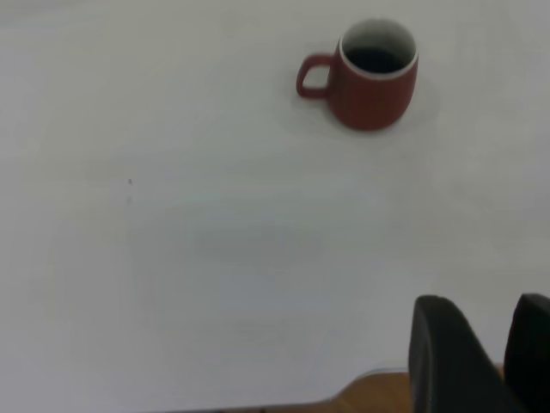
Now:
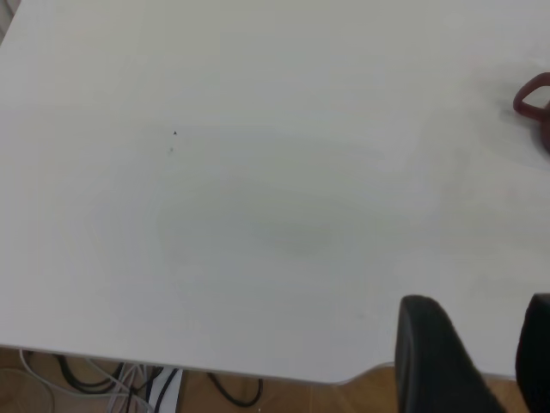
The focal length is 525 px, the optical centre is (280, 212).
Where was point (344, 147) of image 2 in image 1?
[294, 169]
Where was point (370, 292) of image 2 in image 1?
[341, 306]
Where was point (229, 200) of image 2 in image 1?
[191, 240]
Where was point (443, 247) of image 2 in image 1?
[403, 249]
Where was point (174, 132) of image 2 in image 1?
[128, 182]
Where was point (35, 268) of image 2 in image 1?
[11, 340]
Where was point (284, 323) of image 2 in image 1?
[263, 350]
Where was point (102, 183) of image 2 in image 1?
[64, 245]
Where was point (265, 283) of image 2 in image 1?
[239, 315]
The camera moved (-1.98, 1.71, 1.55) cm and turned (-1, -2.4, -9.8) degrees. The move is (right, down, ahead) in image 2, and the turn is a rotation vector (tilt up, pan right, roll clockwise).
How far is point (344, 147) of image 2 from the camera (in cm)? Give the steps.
Same point in image 1: (294, 169)
Lens distortion: small
Corrected for the turn = (294, 169) rotated by (1, 2.4, 9.8) degrees = (324, 165)
Disparity in x = 324 - 344 = -20 px
Pixels from centre = 324 - 280 = 44 px
Depth = (focal length * move right - pixels from centre * move ahead) / disparity = (525 * (-1.98) - 44 * 1.55) / (-20) = (-1039.5 - 68.2) / (-20) = -1107.7 / (-20) = 55.4 cm
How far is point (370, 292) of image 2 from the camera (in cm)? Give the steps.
Same point in image 1: (341, 306)
Lens distortion: small
Corrected for the turn = (341, 306) rotated by (1, 2.4, 9.8) degrees = (347, 308)
Disparity in x = 347 - 370 = -23 px
Pixels from centre = 347 - 280 = 67 px
Depth = (focal length * move right - pixels from centre * move ahead) / disparity = (525 * (-1.98) - 67 * 1.55) / (-23) = (-1039.5 - 103.85) / (-23) = -1143.35 / (-23) = 49.7 cm
